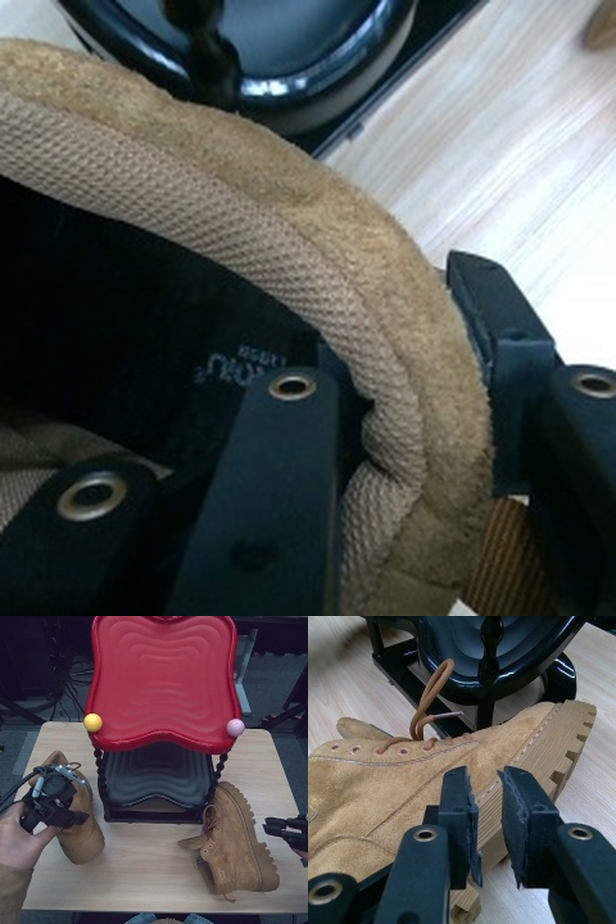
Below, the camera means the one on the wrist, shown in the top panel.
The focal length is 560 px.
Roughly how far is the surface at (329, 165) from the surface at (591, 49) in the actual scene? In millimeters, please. 161
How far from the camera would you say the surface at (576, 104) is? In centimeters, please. 29.0
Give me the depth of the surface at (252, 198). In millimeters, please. 78
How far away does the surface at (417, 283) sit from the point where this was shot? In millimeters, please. 80
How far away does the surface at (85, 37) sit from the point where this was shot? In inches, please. 7.5
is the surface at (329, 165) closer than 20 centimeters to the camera Nope
